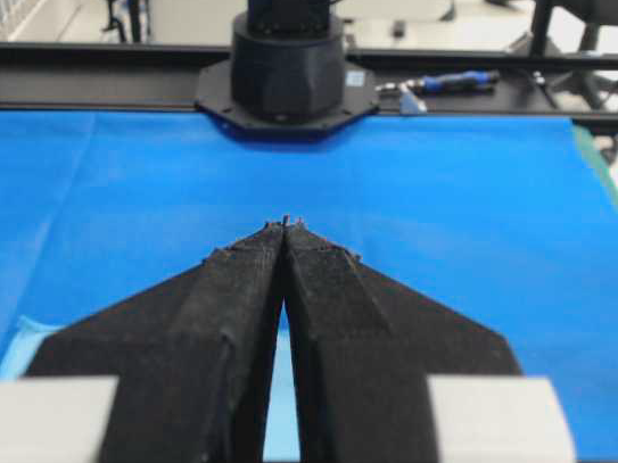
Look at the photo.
**Question:** How far away does the point at (x=421, y=63) sit from the point where this was shot?
**Answer:** 75.8 centimeters.

**Question:** Find the distance between the point at (x=165, y=56) and the camera.
**Answer:** 73.6 centimeters.

**Question:** I need the actual distance from the point at (x=165, y=56) to the point at (x=483, y=83), not the on-screen one.
**Answer:** 32.2 centimeters.

**Question:** How far off is the point at (x=483, y=83) from whoever took this picture?
**Answer:** 72.3 centimeters.

**Question:** Give me the depth of the point at (x=510, y=64).
**Answer:** 77.2 centimeters.

